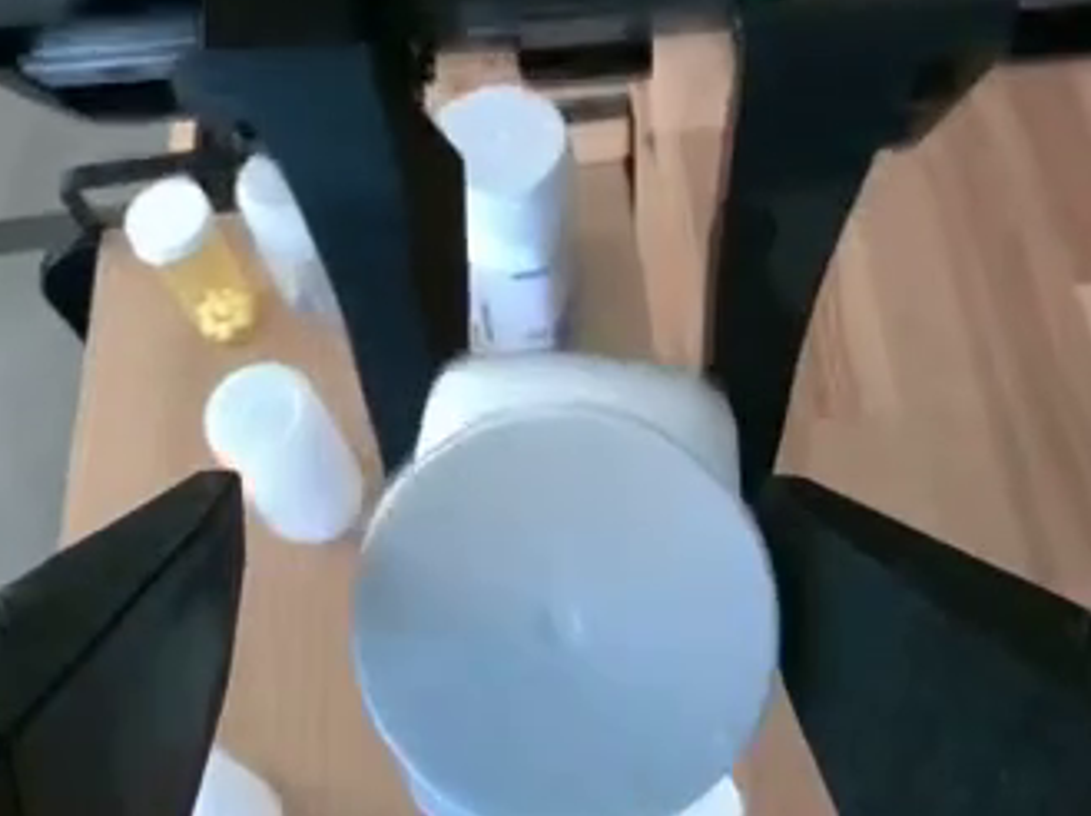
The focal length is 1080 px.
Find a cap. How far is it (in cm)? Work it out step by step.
Location: (167, 227)
Edges: (131, 240), (208, 201)
Apparent span = sqrt((208 - 131)^2 + (240 - 201)^2) = 86 px
True span ≈ 2.6 cm
Depth = focal length * true span / apparent span = 1080 * 2.6 / 86 = 32.7 cm
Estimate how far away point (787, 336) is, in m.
0.16
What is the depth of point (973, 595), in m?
0.08
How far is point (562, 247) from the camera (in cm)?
31.3
